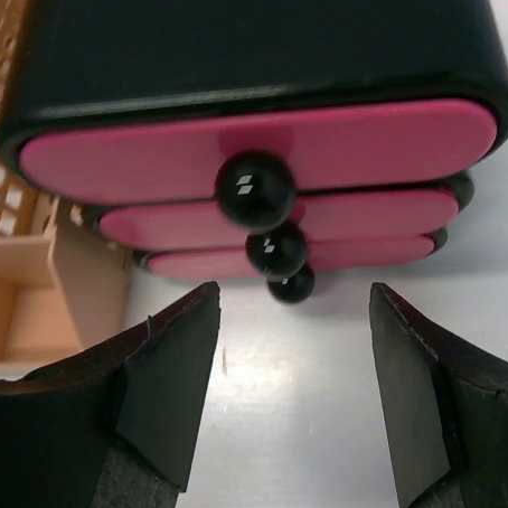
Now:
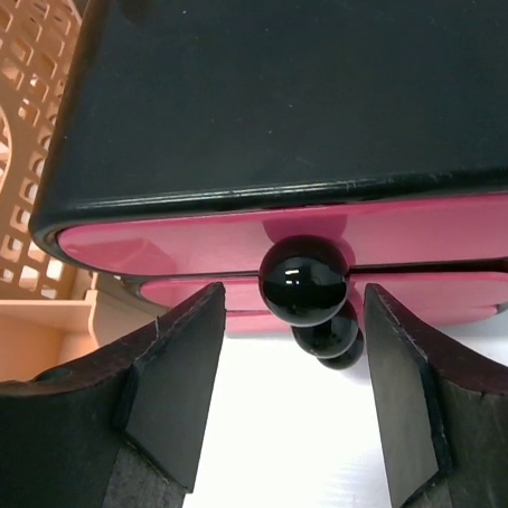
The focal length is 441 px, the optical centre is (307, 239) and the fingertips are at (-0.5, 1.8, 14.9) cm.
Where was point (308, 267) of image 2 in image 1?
[259, 173]
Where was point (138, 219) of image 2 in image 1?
[100, 129]
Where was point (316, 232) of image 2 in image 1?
[265, 145]
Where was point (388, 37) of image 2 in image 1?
out of view
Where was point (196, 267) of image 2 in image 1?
[154, 192]
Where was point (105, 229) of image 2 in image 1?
[68, 141]
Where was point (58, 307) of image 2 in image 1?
[16, 245]
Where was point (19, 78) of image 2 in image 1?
out of view
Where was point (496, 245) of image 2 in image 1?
[425, 163]
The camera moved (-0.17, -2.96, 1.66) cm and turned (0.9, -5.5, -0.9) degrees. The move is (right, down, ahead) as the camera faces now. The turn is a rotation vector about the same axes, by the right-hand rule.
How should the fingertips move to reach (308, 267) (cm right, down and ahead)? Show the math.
Match in image 1: (259, 173)
Lens distortion: small
With the camera's turn undone = (259, 173) rotated by (-0.9, 5.5, 0.9) degrees = (303, 180)
Disparity in y = 180 - 267 = -87 px
Pixels from centre = 180 - 239 = -59 px
Depth = (focal length * move down - pixels from centre * move ahead) / disparity = (441 * (-2.96) - (-59) * 1.66) / (-87) = (-1305.36 - (-97.94)) / (-87) = -1207.42 / (-87) = 13.9 cm
Right of the camera = (x - centre x) * depth / focal length = (308 - 307) * 13.9 / 441 = 0.0 cm
Down from the camera = (y - centre y) * depth / focal length = (267 - 239) * 13.9 / 441 = 0.9 cm
Offset = (right, down, depth) - fingertips = (0.0, 0.9, 13.9) - (-0.5, 1.8, 14.9) = (0.5, -0.9, -1.0) cm
Between the fingers? maybe
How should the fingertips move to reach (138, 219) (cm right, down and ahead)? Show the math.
Match in image 1: (100, 129)
Lens distortion: small
With the camera's turn undone = (100, 129) rotated by (-0.9, 5.5, 0.9) degrees = (152, 138)
Disparity in y = 138 - 219 = -81 px
Pixels from centre = 138 - 239 = -101 px
Depth = (focal length * move down - pixels from centre * move ahead) / disparity = (441 * (-2.96) - (-101) * 1.66) / (-81) = (-1305.36 - (-167.66)) / (-81) = -1137.7 / (-81) = 14.0 cm
Right of the camera = (x - centre x) * depth / focal length = (138 - 307) * 14.0 / 441 = -5.4 cm
Down from the camera = (y - centre y) * depth / focal length = (219 - 239) * 14.0 / 441 = -0.6 cm
Offset = (right, down, depth) - fingertips = (-5.4, -0.6, 14.0) - (-0.5, 1.8, 14.9) = (-4.9, -2.4, -0.9) cm
Between the fingers? no
